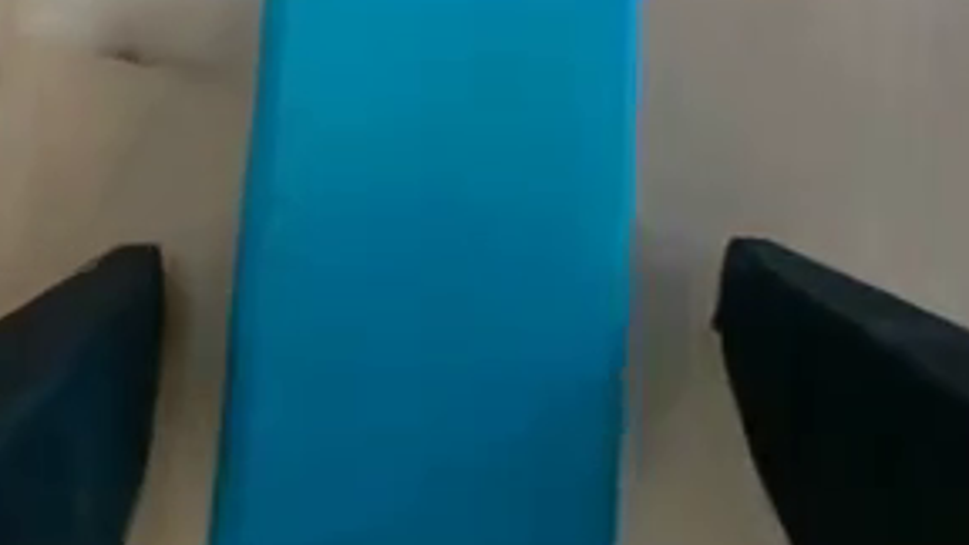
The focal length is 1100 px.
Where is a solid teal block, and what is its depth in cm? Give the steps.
Location: (428, 267)
Opposite edges: (236, 260), (629, 289)
Apparent span = sqrt((629 - 236)^2 + (289 - 260)^2) = 394 px
Actual span ≈ 3.4 cm
Distance from the camera = focal length * actual span / apparent span = 1100 * 3.4 / 394 = 9.5 cm
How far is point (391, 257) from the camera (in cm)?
9.6
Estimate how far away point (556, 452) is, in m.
0.093
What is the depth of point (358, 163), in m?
0.097
